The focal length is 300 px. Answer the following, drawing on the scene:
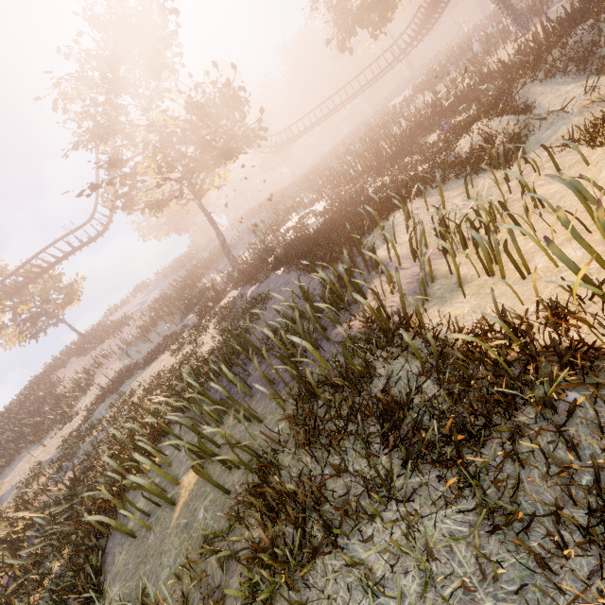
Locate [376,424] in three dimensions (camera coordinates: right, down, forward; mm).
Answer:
(946, 1561, 3857)

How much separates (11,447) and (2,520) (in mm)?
12693

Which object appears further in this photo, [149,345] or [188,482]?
[149,345]

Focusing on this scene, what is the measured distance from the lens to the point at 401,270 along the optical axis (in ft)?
23.7

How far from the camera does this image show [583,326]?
3.24 meters

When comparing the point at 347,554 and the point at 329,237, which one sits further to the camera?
the point at 329,237

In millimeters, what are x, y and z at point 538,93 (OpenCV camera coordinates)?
(8144, -7230, 10445)

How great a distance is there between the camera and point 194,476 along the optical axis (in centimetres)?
567

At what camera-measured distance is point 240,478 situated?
15.3ft

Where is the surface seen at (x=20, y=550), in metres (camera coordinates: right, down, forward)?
(-7.52, 6.61, 8.06)

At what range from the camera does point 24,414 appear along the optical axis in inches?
1024

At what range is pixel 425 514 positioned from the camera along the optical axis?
284 cm

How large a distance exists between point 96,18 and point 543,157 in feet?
65.5

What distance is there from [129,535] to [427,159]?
15.3m

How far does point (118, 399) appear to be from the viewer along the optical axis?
15.7 meters

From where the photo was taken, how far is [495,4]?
19.7 meters

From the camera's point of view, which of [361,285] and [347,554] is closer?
[347,554]

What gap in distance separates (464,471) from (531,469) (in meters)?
0.61

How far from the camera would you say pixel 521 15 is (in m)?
19.5

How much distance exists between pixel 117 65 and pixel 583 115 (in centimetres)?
2002

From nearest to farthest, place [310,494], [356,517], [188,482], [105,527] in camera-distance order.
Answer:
[356,517] → [310,494] → [188,482] → [105,527]

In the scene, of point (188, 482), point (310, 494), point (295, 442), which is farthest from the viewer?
point (188, 482)

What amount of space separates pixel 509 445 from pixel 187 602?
376 centimetres
